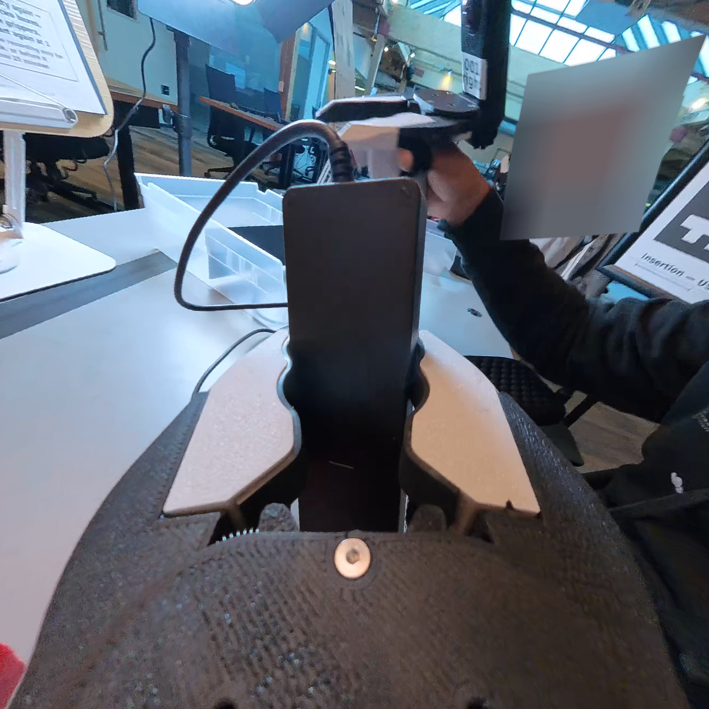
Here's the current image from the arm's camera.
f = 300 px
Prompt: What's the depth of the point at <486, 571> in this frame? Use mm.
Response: About 48 millimetres from the camera.

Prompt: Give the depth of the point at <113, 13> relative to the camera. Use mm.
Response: The camera is 3760 millimetres from the point at <113, 13>.

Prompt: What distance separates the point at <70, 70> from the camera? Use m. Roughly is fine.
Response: I'd say 0.32 metres.

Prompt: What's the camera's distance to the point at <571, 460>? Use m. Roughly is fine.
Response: The point at <571, 460> sits about 0.46 metres away.

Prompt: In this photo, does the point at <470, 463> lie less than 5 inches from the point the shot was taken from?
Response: yes

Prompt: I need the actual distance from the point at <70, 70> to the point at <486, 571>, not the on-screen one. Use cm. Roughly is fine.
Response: About 54 centimetres.

